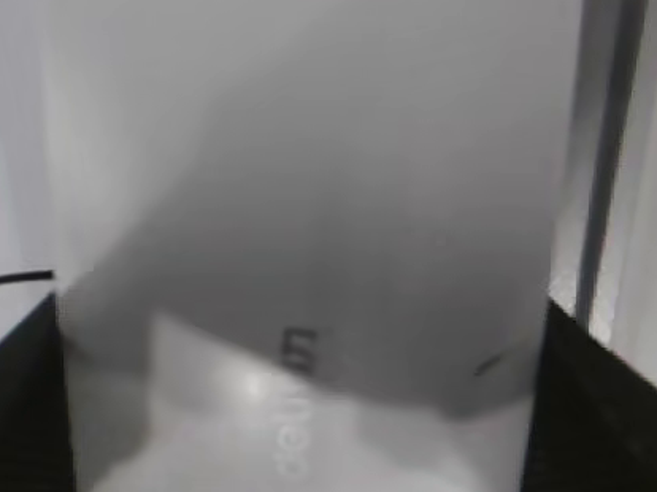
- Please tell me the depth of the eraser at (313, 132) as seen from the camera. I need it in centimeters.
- ~8.8 centimeters
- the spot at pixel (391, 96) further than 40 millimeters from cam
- yes
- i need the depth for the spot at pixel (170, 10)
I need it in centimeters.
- ~8.4 centimeters
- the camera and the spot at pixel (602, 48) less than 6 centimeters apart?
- no
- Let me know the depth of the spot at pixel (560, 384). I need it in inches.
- ~3.8 inches
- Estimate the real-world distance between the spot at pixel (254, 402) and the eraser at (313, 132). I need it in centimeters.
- ~3.6 centimeters
